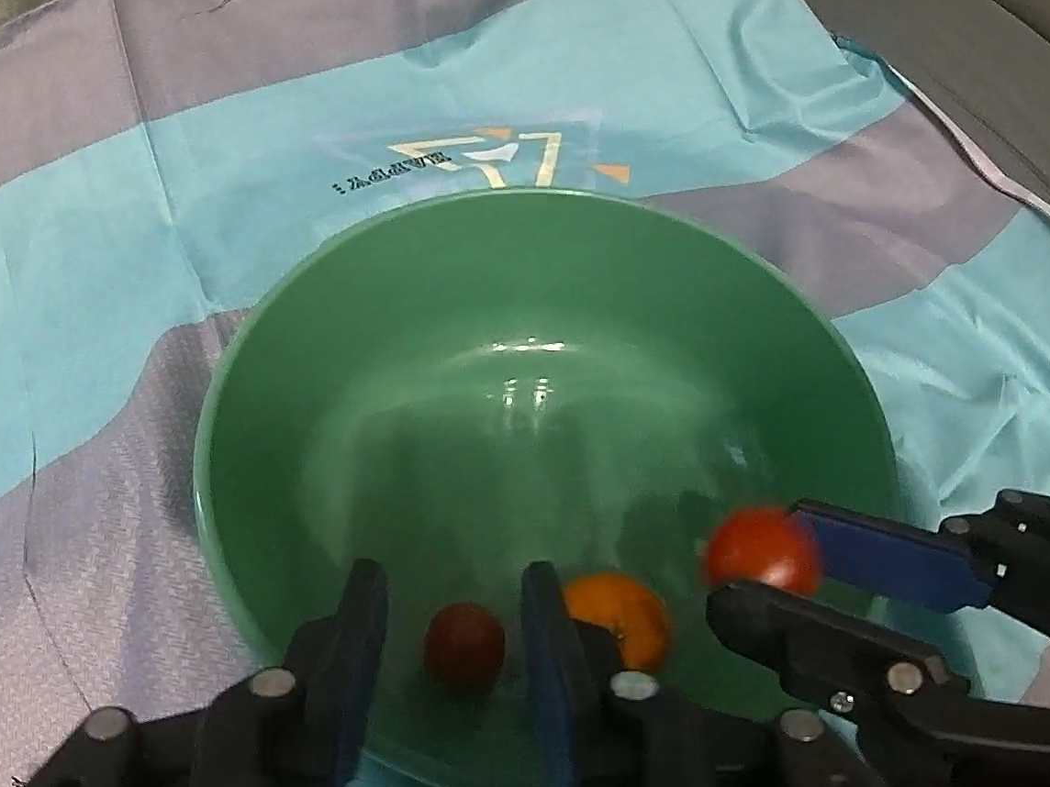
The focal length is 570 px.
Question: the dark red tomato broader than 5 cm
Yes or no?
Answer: No

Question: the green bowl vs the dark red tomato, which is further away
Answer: green bowl

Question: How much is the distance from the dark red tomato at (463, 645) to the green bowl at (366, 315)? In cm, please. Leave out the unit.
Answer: 12.3

